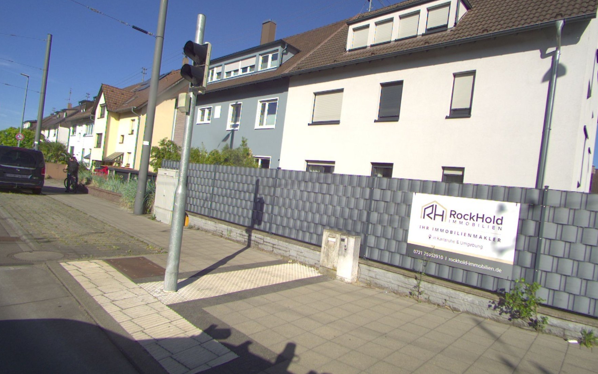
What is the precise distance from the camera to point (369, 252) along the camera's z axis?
5831mm

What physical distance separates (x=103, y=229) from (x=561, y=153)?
1212 centimetres

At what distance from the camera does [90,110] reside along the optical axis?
135 feet

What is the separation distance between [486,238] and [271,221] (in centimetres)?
444

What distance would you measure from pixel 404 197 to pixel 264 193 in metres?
3.44

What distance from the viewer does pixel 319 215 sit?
6.70 metres

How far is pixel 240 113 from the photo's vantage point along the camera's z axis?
18764mm

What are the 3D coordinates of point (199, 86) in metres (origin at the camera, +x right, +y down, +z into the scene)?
(-1.26, -1.23, 4.32)

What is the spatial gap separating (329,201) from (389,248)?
1.54 metres

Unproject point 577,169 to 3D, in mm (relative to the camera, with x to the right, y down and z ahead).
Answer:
(7867, -482, 9336)

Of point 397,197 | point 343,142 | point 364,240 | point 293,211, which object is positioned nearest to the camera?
point 397,197

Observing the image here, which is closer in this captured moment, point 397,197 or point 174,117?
point 397,197

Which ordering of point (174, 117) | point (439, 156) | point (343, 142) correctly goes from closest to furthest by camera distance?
point (439, 156) → point (343, 142) → point (174, 117)

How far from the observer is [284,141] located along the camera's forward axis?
15949mm

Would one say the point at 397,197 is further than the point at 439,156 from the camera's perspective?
No

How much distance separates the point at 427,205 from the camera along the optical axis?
5.28 m

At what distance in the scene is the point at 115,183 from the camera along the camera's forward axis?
50.6 ft

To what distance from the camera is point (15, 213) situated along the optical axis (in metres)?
9.53

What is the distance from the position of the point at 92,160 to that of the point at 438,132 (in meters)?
32.8

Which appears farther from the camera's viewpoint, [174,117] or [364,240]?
[174,117]

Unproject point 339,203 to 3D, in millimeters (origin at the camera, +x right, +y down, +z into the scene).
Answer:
(782, 306, 6453)

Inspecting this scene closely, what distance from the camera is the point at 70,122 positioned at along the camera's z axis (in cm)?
4430

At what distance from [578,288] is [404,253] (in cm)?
220
